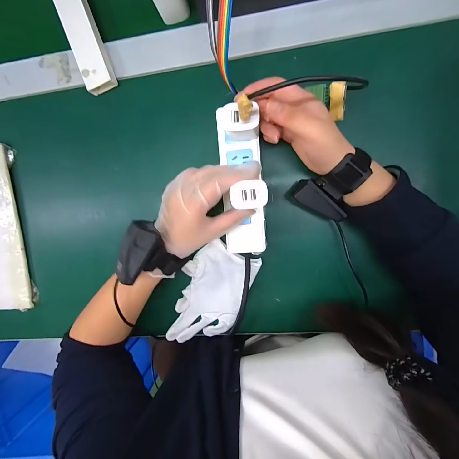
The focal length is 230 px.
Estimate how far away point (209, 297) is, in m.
0.339
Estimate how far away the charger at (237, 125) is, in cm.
27.0
